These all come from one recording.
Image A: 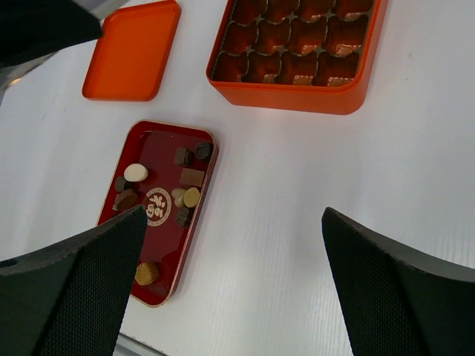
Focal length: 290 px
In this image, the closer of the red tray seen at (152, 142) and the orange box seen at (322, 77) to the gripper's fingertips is the orange box.
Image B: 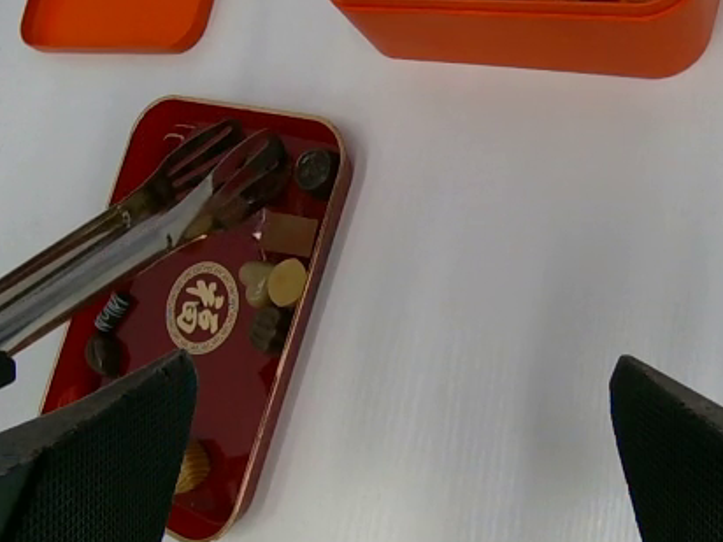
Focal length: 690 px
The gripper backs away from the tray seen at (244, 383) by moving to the right.
